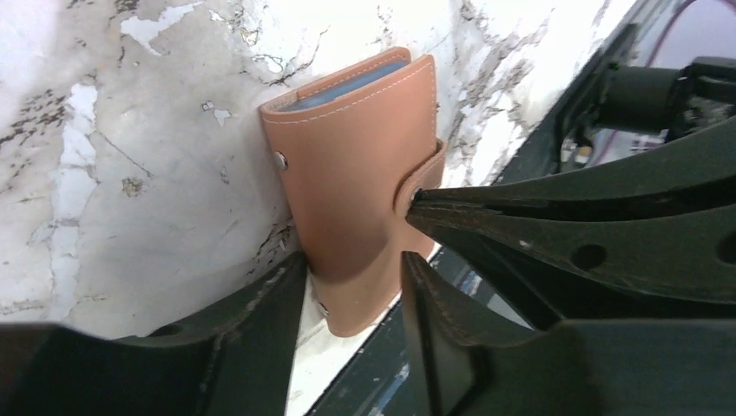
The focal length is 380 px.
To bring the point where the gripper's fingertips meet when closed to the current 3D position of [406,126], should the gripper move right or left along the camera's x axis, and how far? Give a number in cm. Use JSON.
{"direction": "right", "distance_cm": 2.0}

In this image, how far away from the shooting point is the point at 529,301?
0.475ft

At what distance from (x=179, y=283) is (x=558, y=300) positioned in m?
0.124

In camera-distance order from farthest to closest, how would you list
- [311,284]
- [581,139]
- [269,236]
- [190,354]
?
1. [581,139]
2. [311,284]
3. [269,236]
4. [190,354]

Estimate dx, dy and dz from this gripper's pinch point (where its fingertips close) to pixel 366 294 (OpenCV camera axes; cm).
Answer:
(0.5, 1.7, 1.4)

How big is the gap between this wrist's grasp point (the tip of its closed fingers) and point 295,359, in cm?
5.9

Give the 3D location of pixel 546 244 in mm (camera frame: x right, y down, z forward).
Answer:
(53, 10, 113)

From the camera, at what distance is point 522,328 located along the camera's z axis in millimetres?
74

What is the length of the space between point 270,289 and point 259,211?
38 millimetres

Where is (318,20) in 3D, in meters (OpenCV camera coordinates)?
(-0.017, -0.063, 0.123)

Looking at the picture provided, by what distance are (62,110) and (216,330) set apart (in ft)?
0.199

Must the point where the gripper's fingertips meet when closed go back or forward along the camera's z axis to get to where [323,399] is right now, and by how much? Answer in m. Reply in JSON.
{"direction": "forward", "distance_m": 0.051}

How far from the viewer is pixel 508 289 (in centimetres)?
14.9

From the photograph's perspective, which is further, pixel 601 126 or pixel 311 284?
pixel 601 126

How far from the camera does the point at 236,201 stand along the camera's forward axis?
0.401 ft

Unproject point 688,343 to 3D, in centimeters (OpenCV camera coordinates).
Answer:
(2.8, 1.2, 3.3)

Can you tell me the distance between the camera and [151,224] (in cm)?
10.4

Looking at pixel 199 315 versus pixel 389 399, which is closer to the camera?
pixel 199 315

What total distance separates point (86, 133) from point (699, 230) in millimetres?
142

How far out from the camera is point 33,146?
0.081m

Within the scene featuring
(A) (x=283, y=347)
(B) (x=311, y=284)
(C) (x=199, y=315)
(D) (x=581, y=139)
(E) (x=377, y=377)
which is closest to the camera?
(C) (x=199, y=315)

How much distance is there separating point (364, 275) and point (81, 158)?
0.337ft

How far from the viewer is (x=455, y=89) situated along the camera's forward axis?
197 millimetres

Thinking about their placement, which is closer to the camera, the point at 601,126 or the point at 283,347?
the point at 283,347

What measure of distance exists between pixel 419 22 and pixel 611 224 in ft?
0.365

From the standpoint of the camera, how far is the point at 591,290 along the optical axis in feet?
0.379

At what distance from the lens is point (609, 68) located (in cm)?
36.8
